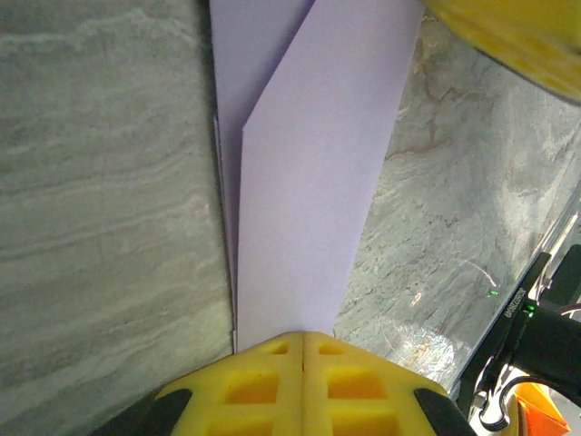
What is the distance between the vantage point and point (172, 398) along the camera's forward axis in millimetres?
60

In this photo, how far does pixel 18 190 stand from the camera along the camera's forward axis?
0.138 ft

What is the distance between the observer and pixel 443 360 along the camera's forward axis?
213mm

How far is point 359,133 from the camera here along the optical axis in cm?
8.4

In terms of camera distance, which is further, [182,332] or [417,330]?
[417,330]

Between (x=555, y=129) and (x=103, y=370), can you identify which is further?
(x=555, y=129)

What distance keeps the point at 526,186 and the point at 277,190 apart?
23.1 cm

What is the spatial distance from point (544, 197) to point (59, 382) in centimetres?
34.7

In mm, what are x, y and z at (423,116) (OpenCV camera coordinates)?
(39, -31, 107)

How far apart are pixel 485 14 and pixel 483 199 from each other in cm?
12.1

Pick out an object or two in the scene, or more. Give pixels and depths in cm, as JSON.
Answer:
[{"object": "paper plane", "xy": [309, 182], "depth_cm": 7.6}]

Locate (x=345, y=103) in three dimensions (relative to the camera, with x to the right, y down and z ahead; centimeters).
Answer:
(1.1, -2.5, 7.7)

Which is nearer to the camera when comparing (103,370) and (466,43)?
(103,370)

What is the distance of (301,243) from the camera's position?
0.265 ft

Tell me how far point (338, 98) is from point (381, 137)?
2.1 cm

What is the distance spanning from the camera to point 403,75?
0.09m

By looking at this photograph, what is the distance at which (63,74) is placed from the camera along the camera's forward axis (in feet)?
0.14

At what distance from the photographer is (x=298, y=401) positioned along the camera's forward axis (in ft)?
0.20
